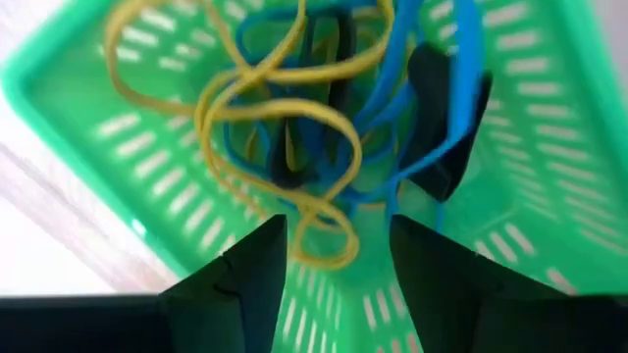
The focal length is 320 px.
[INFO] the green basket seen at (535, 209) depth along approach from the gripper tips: 14 mm
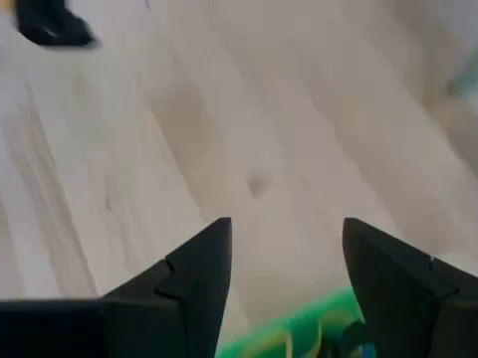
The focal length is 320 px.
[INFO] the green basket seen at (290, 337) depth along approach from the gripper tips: 49 mm
